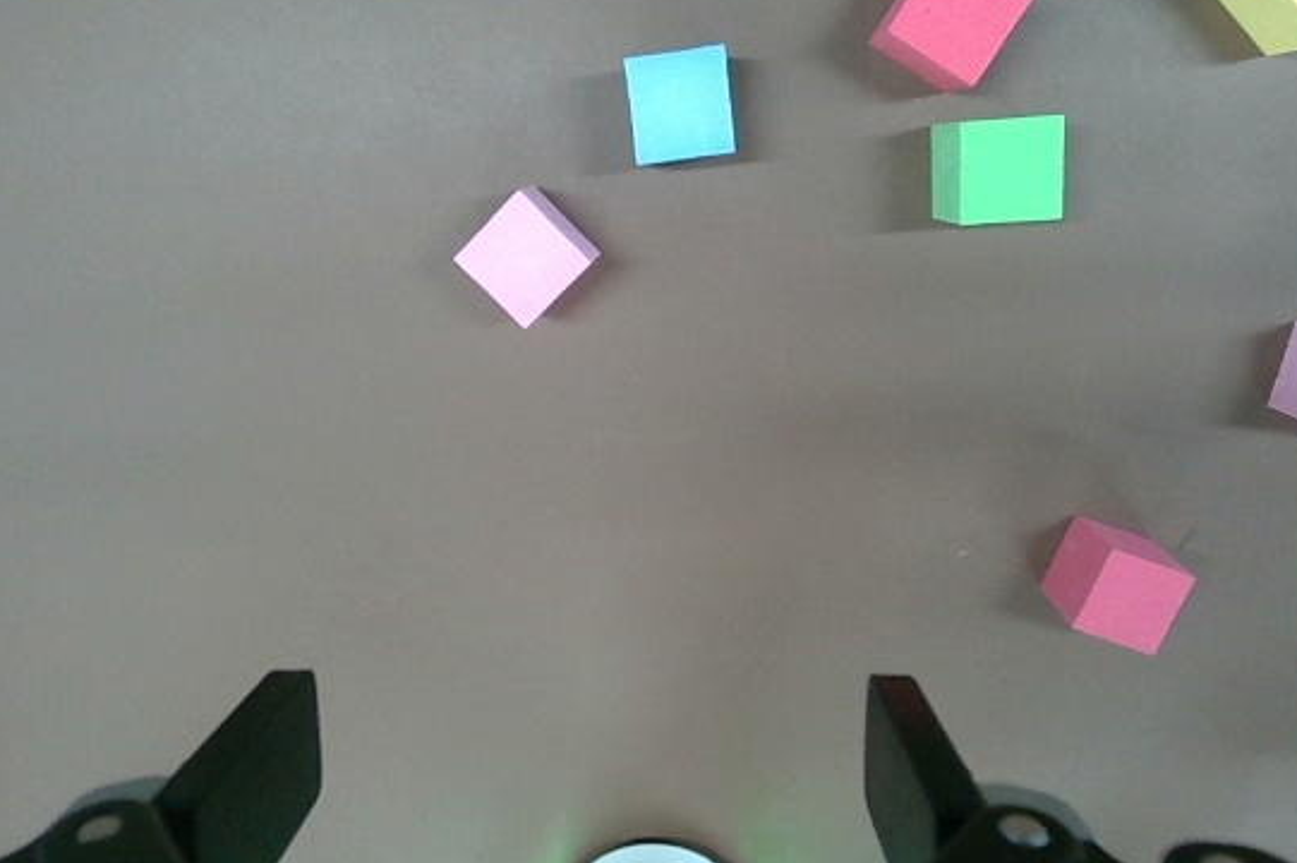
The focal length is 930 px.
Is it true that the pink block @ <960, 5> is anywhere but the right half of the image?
no
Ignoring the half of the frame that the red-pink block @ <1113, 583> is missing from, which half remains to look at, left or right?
right
